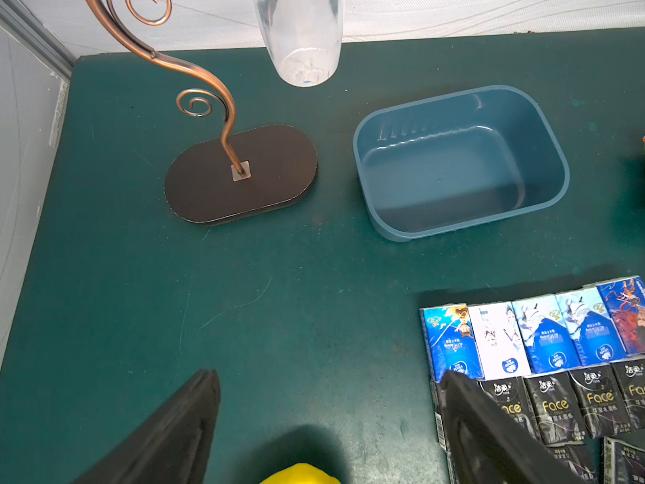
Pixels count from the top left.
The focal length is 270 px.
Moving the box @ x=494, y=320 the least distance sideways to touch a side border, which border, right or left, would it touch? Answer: right
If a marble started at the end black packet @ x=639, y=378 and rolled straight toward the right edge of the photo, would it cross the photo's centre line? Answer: no
